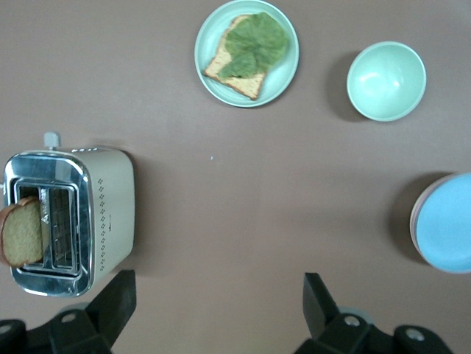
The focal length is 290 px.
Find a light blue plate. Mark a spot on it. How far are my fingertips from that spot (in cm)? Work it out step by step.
Where the fingertips would meet: pixel (219, 288), depth: about 16.4 cm
Light blue plate: pixel (278, 77), depth: about 56.0 cm
Forward = object depth - fingertip depth = 56.0 - 16.4 = 39.6 cm
Right of the fingertips: about 9.1 cm
Down from the fingertips: about -26.3 cm
Total distance = sqrt(forward^2 + right^2 + down^2) = sqrt(39.6^2 + 9.1^2 + (-26.3)^2) = 48.4 cm
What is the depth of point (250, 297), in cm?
64.4
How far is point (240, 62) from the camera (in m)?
0.538
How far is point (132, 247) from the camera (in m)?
0.629
